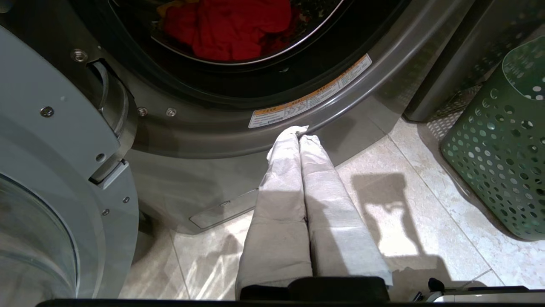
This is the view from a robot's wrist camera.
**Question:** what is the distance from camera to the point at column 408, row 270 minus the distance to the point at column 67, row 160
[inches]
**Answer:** Roughly 17.2 in farther from the camera.

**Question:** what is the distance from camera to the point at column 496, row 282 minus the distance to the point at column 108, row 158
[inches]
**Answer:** Roughly 15.0 in farther from the camera.

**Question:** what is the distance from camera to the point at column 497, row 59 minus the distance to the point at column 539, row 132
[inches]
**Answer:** Roughly 6.4 in farther from the camera.

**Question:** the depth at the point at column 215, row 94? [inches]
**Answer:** About 14.6 in.

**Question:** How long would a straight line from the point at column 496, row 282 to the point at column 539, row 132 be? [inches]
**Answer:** I'd say 14.5 in.

